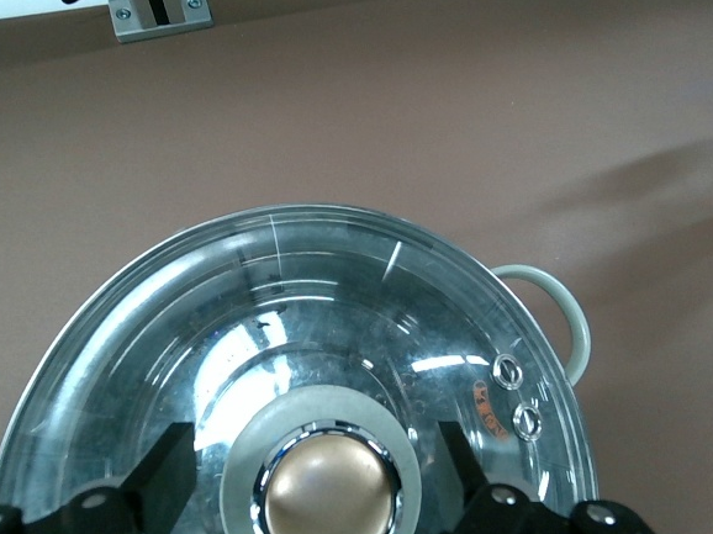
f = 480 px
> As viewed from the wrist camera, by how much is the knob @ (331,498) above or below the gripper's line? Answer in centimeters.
0.7 centimetres down.
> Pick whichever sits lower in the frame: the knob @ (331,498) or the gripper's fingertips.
The knob @ (331,498).
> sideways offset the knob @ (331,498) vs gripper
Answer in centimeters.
0.6 centimetres to the right.
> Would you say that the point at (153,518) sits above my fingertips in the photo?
No.
